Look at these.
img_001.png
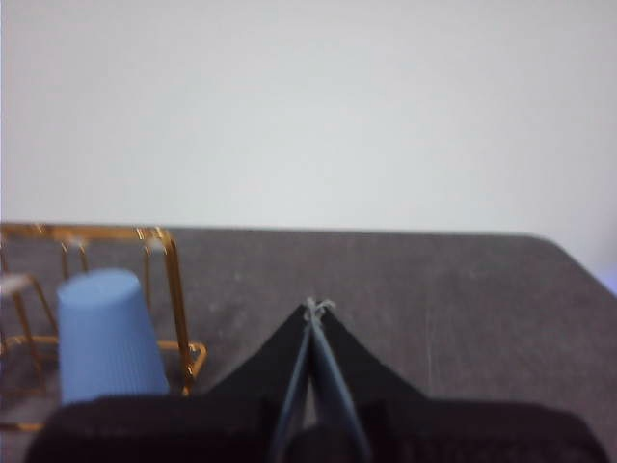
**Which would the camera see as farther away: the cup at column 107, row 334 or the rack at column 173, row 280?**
The more distant is the rack.

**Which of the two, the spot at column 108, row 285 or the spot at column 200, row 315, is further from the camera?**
The farther one is the spot at column 200, row 315.

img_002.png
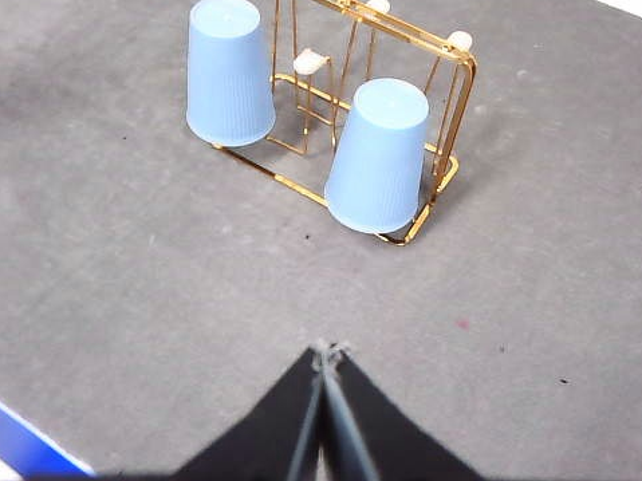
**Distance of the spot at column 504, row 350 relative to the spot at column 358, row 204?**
It comes to 6.7 inches.

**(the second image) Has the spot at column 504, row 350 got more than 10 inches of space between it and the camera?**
yes

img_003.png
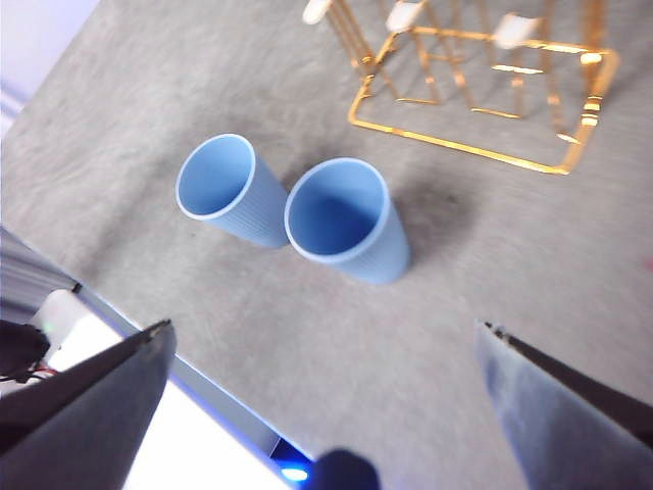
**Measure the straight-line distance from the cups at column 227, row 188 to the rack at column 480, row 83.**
The distance is about 10.6 inches.

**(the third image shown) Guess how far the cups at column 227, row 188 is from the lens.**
18.1 inches from the camera.

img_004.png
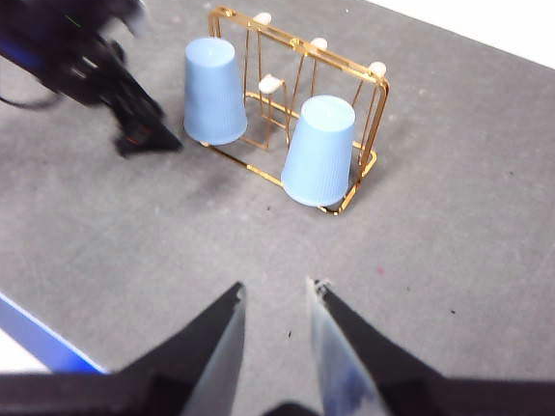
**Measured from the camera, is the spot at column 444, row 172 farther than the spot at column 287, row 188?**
yes

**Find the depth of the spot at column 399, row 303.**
19.2 inches.

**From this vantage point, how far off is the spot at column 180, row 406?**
Looks like 2.7 inches.

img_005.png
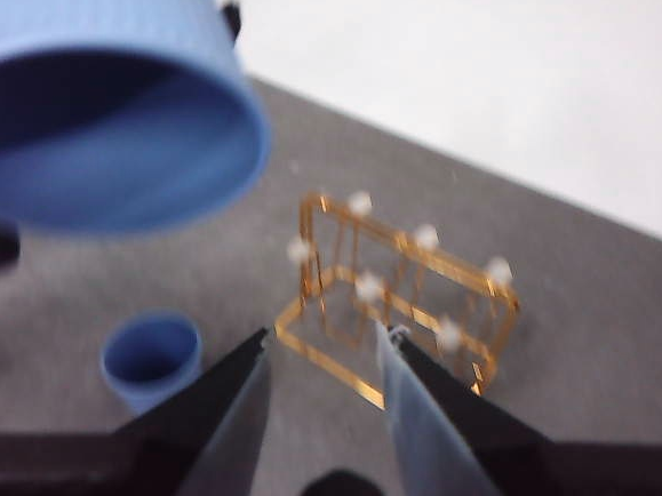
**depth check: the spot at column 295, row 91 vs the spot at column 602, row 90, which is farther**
The more distant is the spot at column 295, row 91.

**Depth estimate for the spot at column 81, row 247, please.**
26.5 inches, roughly.

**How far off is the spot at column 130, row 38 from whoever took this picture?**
About 4.1 inches from the camera.

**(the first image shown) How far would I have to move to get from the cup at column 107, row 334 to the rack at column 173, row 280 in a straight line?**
About 3.1 inches apart.

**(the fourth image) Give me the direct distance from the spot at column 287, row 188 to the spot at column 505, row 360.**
approx 11.7 inches

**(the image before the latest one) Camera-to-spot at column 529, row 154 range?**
The depth is 24.5 inches.

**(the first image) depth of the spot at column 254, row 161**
It's 30.4 inches away.

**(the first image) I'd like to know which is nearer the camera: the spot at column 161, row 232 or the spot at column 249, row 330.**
The spot at column 161, row 232 is nearer.

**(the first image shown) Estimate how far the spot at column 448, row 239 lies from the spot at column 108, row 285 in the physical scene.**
Estimated: 23.6 inches.

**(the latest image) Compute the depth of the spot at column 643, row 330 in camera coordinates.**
The spot at column 643, row 330 sits about 24.4 inches away.

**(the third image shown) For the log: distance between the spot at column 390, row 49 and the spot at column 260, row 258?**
It's about 10.7 inches.

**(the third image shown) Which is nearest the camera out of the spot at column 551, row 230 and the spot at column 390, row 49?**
The spot at column 551, row 230 is closer to the camera.

